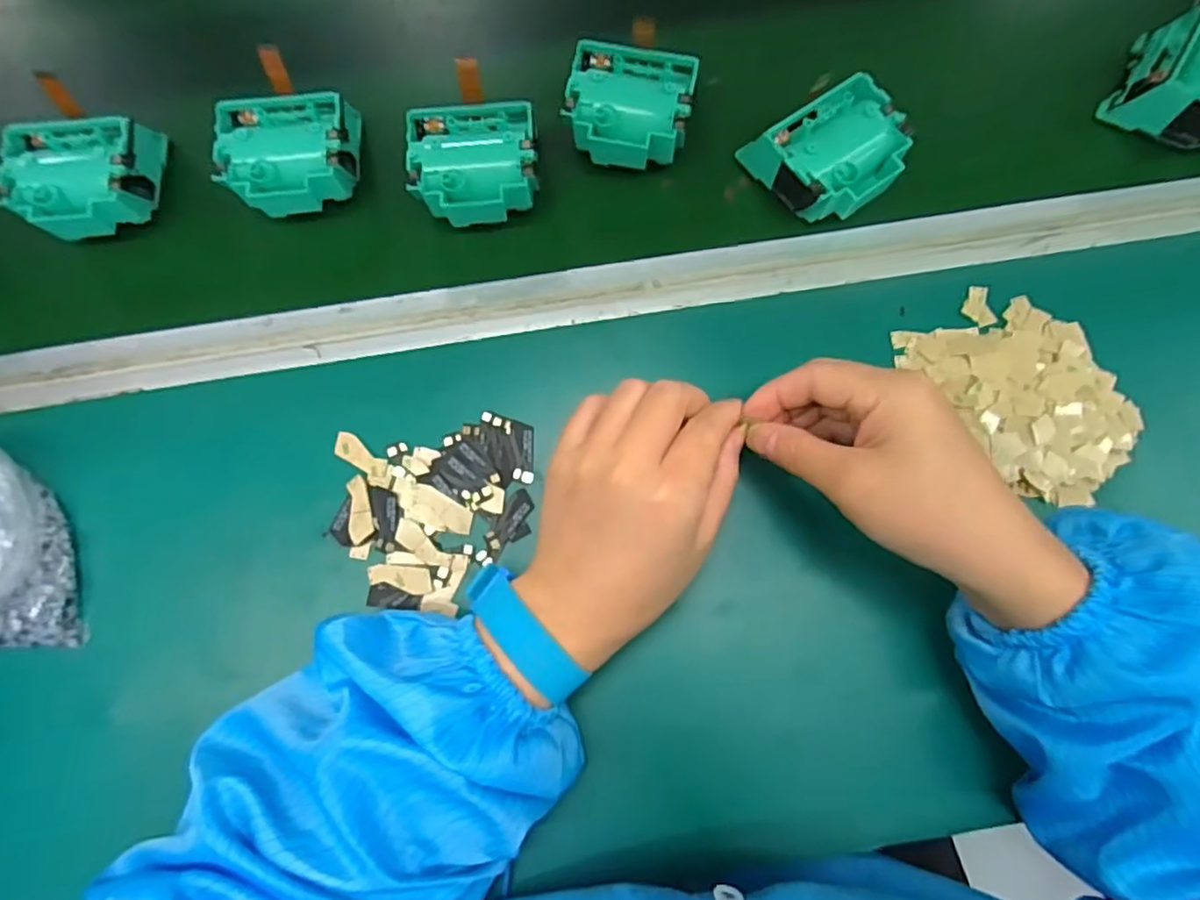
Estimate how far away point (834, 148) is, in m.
0.366
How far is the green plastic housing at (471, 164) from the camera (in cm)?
39.6
